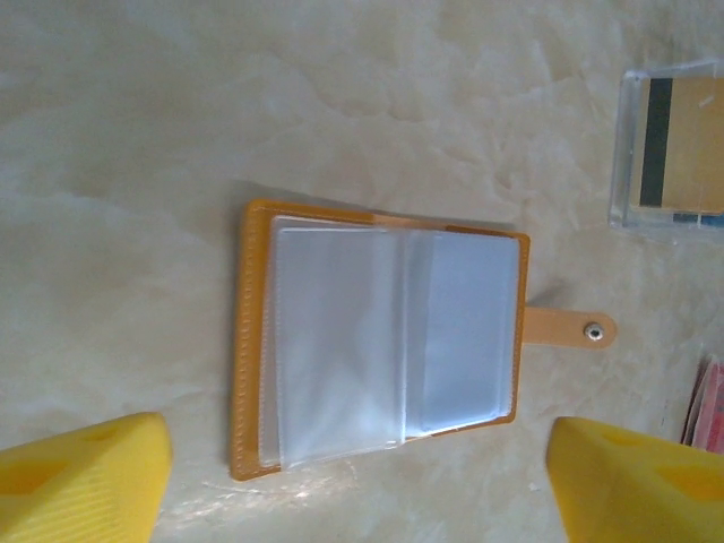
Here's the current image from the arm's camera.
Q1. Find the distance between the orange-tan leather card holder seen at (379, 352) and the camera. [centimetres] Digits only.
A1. 19.1

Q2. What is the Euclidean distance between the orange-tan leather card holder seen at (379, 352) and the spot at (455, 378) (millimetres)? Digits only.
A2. 48

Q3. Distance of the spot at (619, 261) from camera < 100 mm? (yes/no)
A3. no

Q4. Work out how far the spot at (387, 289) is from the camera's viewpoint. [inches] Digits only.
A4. 7.5

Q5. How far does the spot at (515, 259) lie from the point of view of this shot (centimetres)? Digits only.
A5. 23.4

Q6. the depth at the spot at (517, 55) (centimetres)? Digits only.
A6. 24.1

